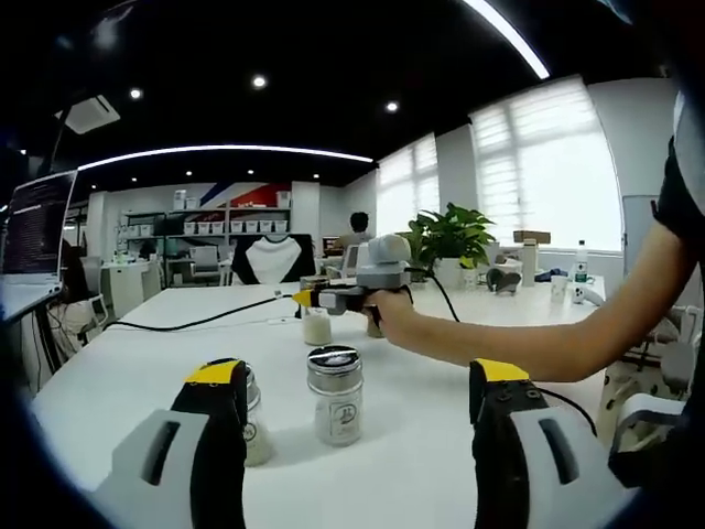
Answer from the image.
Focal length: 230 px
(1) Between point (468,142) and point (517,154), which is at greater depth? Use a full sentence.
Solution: Between point (468,142) and point (517,154), the greater distance from the camera belongs to point (468,142).
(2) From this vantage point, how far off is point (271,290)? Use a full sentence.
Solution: Point (271,290) sits 90.8 centimetres from the camera.
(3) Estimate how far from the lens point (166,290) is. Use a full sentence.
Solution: Point (166,290) sits 77.8 centimetres from the camera.
